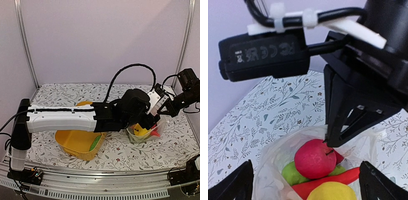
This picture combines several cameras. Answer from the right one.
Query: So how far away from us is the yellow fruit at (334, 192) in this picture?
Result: ~159 mm
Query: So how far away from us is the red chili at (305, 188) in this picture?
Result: ~210 mm
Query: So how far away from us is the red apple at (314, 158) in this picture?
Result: ~216 mm
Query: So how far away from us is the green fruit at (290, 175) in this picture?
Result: ~255 mm
